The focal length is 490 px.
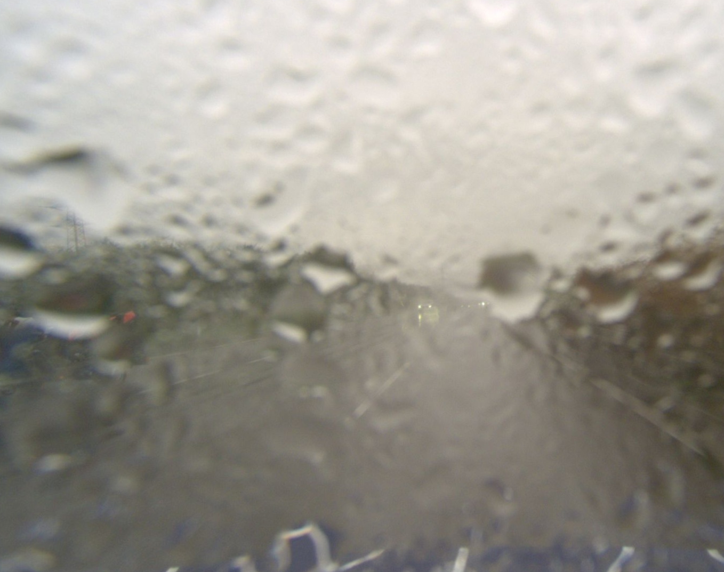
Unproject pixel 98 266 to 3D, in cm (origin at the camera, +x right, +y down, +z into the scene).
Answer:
(-1423, -99, 3137)

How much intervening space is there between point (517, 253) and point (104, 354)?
9.48 m

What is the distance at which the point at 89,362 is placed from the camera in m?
10.3

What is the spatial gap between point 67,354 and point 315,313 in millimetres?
43812

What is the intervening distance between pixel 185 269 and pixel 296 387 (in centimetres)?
2863

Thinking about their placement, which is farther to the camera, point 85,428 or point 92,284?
point 92,284

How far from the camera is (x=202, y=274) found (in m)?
39.6

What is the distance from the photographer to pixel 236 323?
120 feet

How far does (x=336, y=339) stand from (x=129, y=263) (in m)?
16.5

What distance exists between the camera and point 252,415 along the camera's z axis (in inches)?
308

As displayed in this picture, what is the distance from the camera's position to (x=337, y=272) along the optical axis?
71.2m

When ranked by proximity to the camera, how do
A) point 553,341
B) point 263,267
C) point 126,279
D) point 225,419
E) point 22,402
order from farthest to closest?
point 263,267
point 126,279
point 553,341
point 22,402
point 225,419

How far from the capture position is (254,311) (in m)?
41.7

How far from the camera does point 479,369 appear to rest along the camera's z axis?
8.72m

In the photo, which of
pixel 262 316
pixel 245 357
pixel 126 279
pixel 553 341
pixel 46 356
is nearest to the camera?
pixel 46 356

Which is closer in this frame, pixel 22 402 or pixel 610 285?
pixel 22 402

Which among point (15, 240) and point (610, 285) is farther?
point (15, 240)

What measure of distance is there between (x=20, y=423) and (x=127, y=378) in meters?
2.75

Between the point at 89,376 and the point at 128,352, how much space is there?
99 cm

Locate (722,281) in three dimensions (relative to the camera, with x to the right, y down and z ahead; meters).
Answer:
(4.83, -0.07, 5.67)

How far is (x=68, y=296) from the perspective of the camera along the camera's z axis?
26822 mm

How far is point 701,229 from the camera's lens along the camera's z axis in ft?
21.5

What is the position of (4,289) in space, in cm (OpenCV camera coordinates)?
(-1484, 24, 2480)
